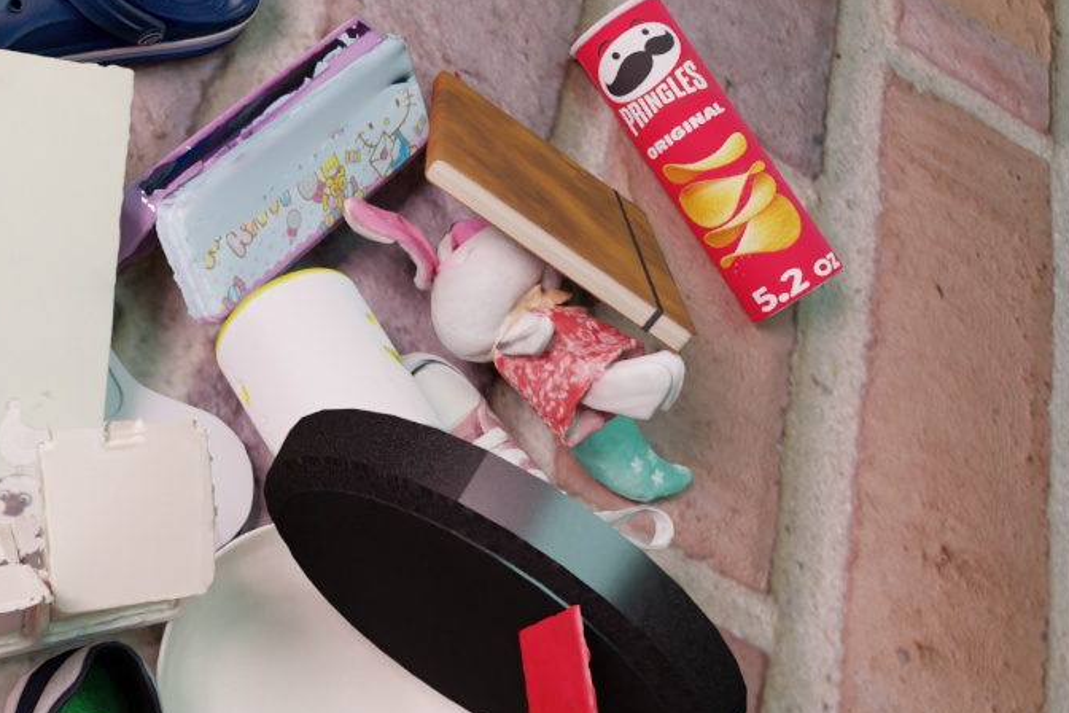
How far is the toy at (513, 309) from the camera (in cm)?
79.6
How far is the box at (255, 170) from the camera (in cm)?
79.1
